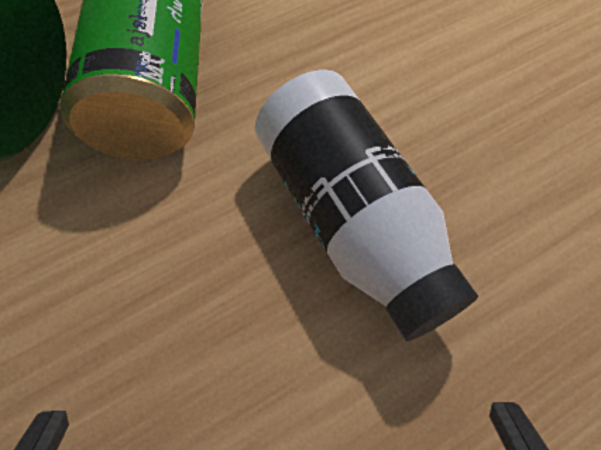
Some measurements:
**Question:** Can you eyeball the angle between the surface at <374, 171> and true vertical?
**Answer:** 87 deg.

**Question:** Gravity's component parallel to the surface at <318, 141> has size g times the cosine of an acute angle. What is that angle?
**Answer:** 65 deg.

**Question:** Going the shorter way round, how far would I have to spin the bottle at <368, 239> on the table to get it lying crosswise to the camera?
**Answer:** 62 deg.

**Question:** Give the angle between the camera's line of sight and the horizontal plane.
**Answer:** 63 deg.

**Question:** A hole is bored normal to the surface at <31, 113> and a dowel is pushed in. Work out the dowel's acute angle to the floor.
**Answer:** 0 deg.

